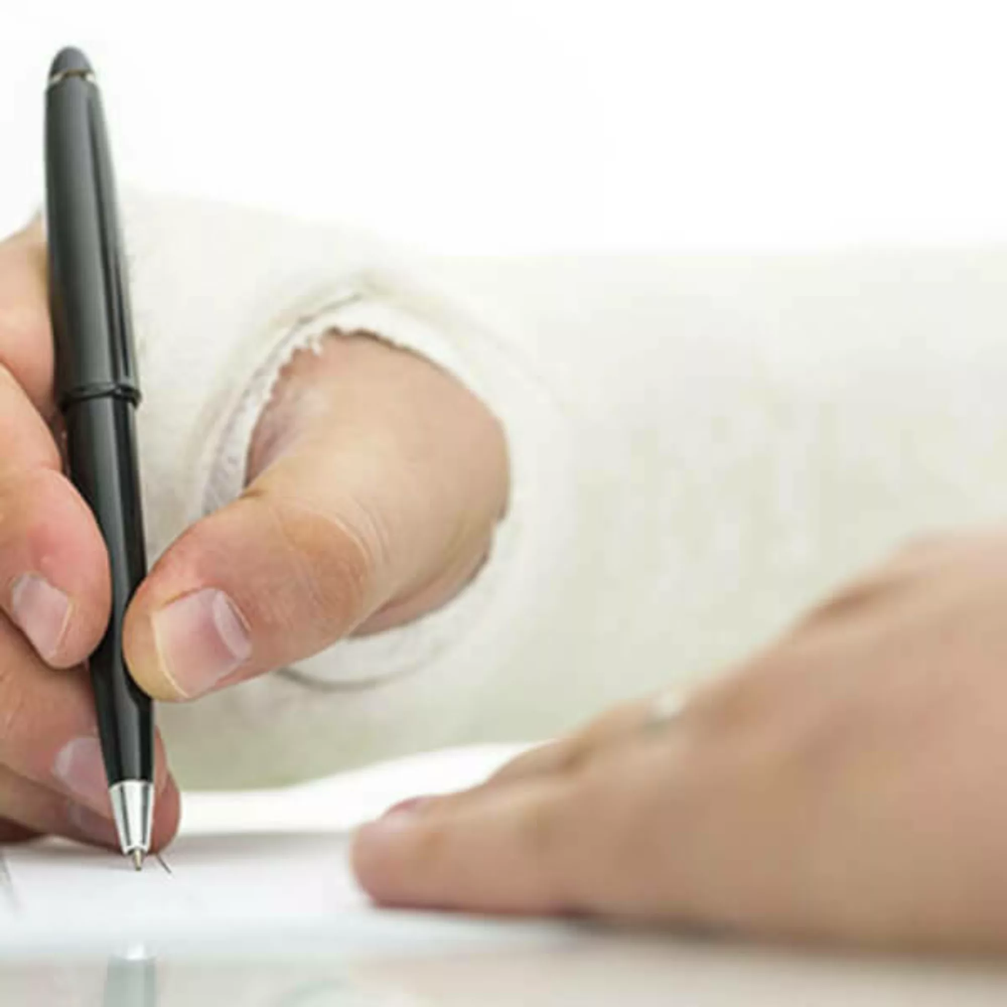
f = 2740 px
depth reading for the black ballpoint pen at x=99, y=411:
17.7 inches.
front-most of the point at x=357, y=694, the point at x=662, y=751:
The point at x=662, y=751.
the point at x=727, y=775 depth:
12.4 inches.
